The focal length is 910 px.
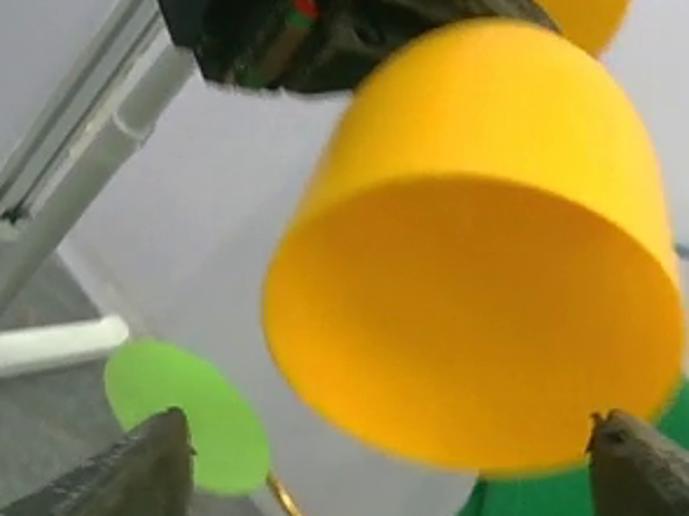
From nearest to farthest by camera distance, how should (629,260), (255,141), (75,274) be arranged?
(629,260) → (255,141) → (75,274)

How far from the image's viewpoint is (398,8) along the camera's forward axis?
0.754ft

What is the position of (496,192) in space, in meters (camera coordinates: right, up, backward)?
(0.026, 0.011, -0.154)

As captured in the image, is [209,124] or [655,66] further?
[209,124]

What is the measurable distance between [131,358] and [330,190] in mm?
207

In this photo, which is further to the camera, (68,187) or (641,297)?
(68,187)

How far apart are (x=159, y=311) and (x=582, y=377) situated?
739 mm

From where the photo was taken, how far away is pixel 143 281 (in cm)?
88.5

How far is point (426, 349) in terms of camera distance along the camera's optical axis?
0.179 metres

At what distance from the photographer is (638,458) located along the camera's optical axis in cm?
11.4

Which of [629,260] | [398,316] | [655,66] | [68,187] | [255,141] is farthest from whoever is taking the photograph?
[255,141]

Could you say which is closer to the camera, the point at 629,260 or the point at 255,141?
the point at 629,260

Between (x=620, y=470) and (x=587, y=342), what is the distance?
0.165 ft

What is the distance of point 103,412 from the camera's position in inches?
30.55

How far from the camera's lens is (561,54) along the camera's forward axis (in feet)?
0.653

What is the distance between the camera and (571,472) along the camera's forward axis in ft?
1.661

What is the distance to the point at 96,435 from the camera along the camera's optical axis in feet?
2.453

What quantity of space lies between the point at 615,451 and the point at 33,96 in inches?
32.76

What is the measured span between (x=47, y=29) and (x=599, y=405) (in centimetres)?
74.3

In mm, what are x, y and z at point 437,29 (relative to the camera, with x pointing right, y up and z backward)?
(24, 58, -238)

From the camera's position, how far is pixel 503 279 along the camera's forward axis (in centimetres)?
16.5

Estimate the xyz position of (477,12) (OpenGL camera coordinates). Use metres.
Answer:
(0.034, 0.062, -0.237)

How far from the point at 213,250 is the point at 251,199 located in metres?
0.062
